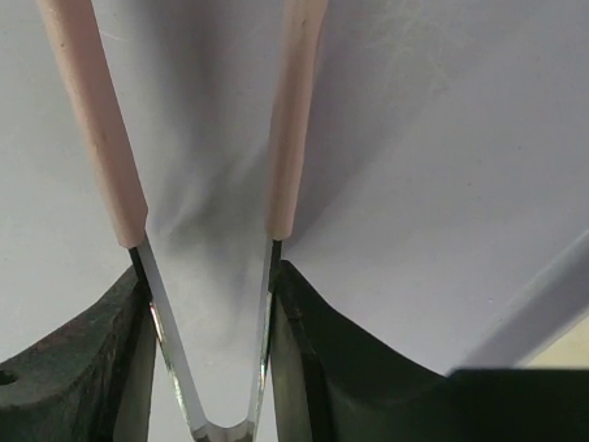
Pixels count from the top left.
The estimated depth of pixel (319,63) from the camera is 12 centimetres.
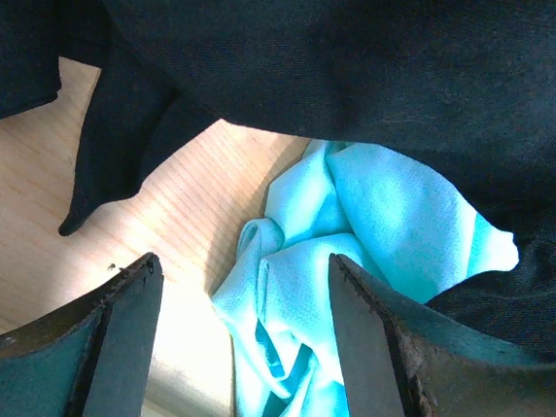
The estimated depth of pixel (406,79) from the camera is 10 centimetres.
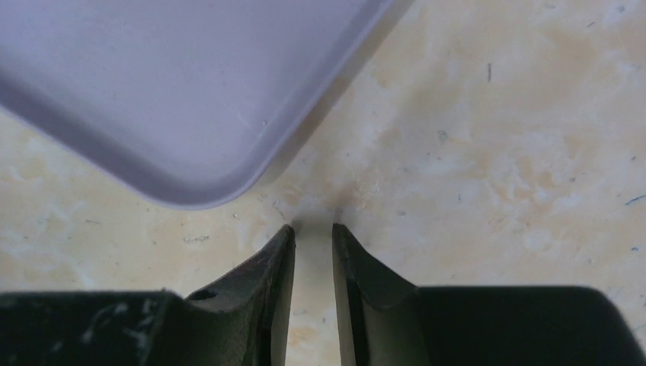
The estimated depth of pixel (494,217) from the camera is 16 centimetres.
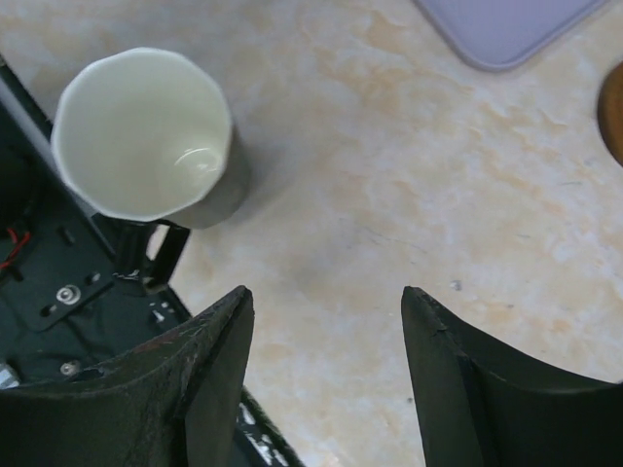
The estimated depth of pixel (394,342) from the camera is 30 centimetres.
